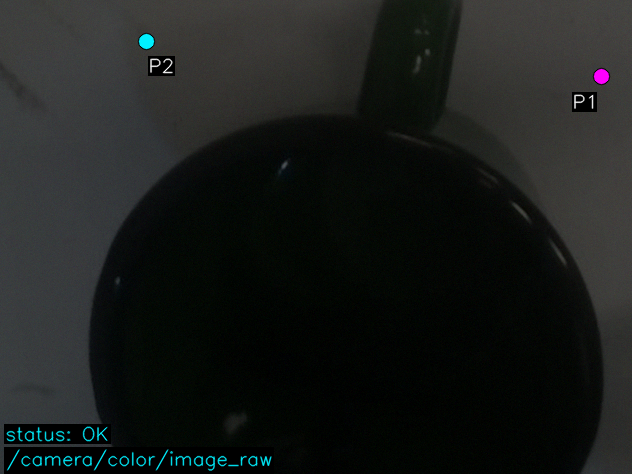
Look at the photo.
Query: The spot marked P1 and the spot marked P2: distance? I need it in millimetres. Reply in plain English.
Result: Straight line: 110 millimeters.
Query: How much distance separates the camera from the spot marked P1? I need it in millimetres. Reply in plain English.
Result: 223 millimeters from the camera.
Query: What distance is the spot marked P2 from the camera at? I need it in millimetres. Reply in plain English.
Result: 237 millimeters from the camera.
